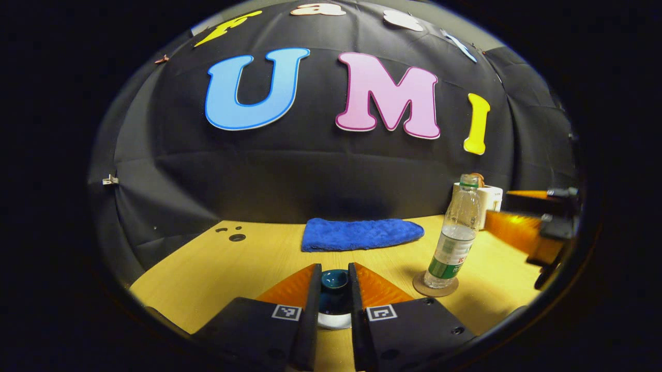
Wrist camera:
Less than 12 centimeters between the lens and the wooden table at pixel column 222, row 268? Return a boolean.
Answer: false
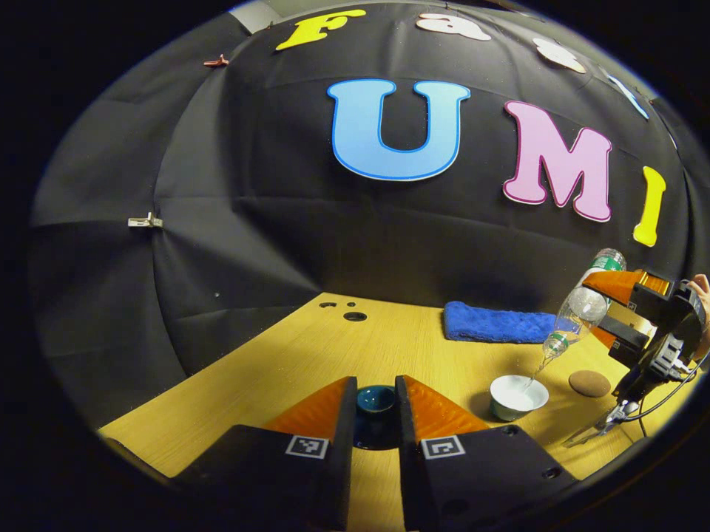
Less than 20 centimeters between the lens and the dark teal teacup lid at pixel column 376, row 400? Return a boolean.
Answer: true
